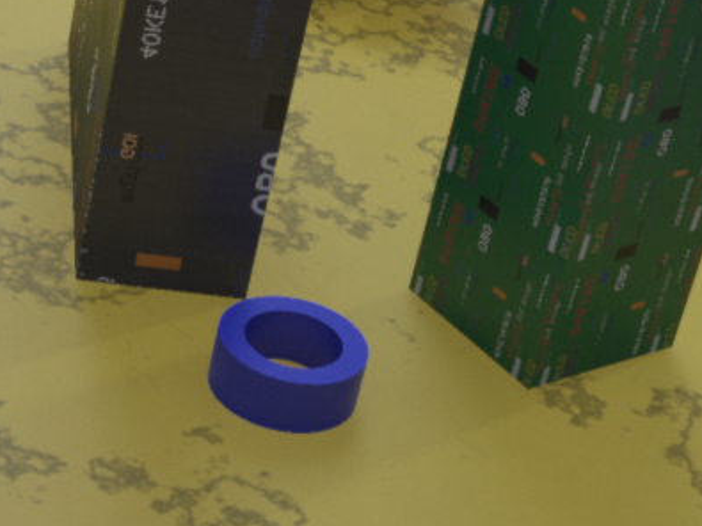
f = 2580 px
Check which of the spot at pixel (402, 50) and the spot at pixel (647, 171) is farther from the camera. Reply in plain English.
It's the spot at pixel (402, 50).
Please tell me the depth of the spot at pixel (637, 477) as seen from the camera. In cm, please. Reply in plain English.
Around 82.4 cm.
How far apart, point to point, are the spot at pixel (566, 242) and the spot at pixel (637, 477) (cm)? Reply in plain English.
Estimated: 7.8 cm.
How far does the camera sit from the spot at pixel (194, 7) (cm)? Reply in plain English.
About 80.3 cm from the camera.
